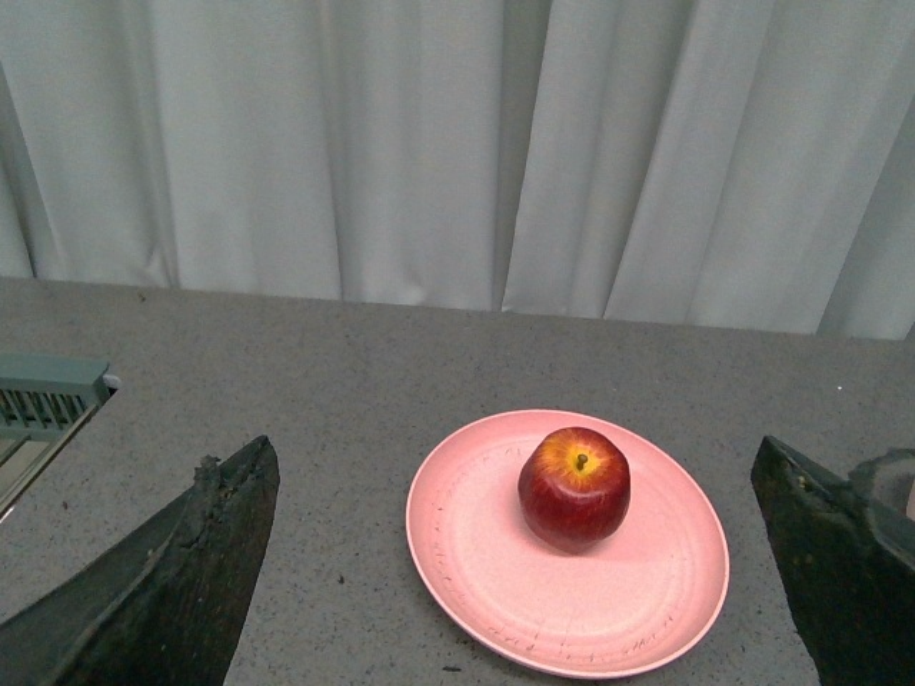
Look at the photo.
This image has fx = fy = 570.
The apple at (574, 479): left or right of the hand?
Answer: right
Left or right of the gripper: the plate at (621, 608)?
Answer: right
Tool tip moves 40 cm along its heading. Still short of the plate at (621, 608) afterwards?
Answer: nope
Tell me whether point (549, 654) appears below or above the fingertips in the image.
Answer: below
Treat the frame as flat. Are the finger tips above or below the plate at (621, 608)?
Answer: above
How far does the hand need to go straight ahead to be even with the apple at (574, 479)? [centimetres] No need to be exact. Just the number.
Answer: 21
